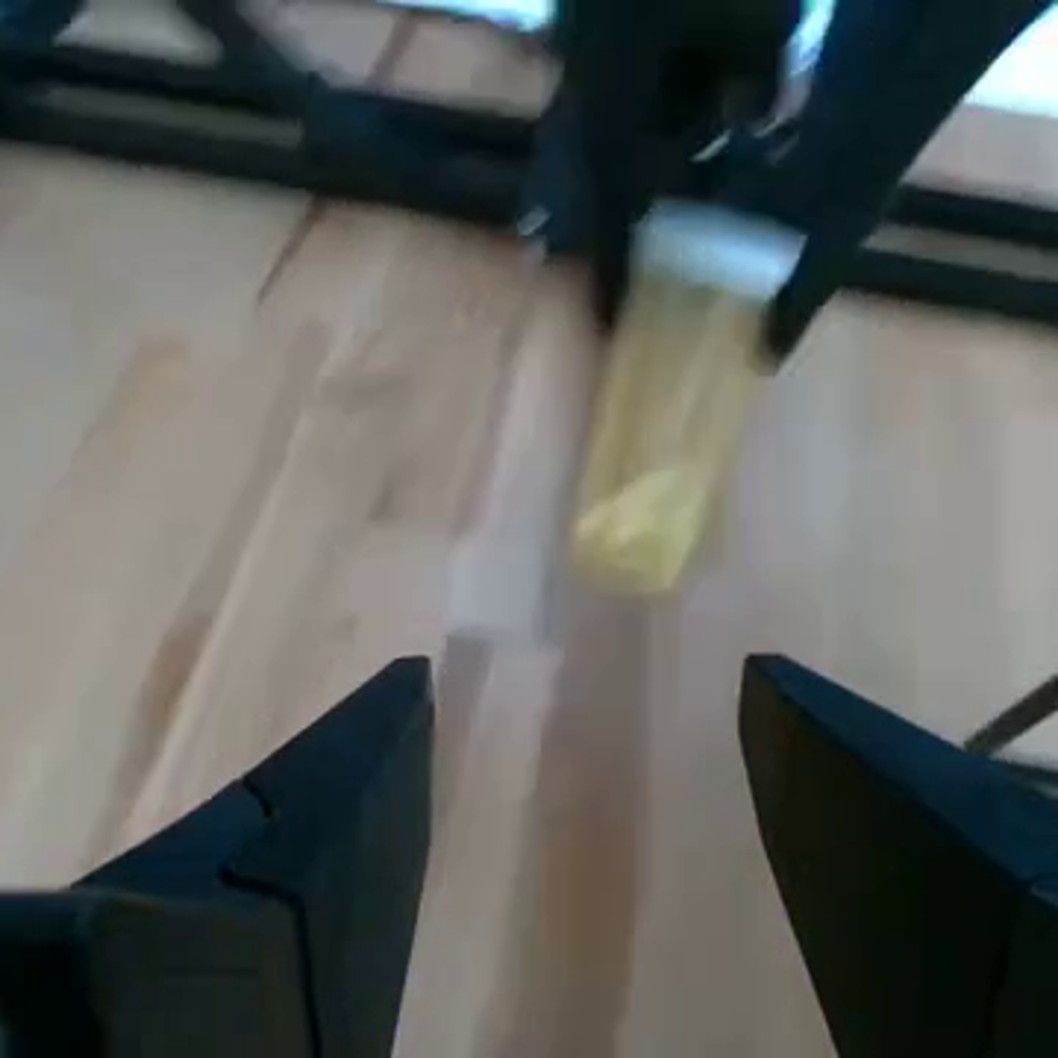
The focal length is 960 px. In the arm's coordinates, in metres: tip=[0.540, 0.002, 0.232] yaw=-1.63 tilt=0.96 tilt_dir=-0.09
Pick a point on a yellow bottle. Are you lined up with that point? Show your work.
Yellow bottle: pixel (668, 442)
Spot straight below the gripper: (516, 1000)
Gap right in the image ≈ 0.016 m
Gap up in the image ≈ 0.054 m
Image right, in the arm's axes = (cos(yaw), sin(yaw)) = (cos(-1.63), sin(-1.63)) = (-0.059, -0.998)
Image up, in the arm's axes = (-sin(yaw), cos(yaw)) = (0.998, -0.059)
Move = gap right × image right + gap up × image up = 0.016 × (-0.059, -0.998) + 0.054 × (0.998, -0.059) = (0.053, -0.019) m
New position = tip + move = (0.540, 0.002) + (0.053, -0.019) = (0.593, -0.017) m
Length of the move = √(0.053² + (-0.019)²) = 0.056 m
Lined up (within 0.02 m)? 0.056 ≥ 0.02, so no
